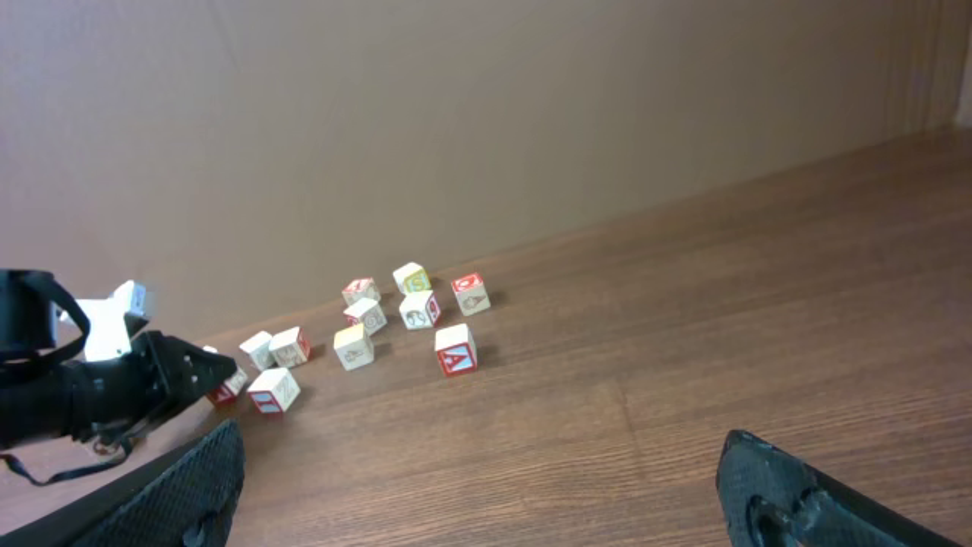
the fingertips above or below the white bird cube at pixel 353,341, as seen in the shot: below
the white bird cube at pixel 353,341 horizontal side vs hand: left
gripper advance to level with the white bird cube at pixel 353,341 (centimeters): 33.3
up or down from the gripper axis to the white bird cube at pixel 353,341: down
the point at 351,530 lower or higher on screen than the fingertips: lower
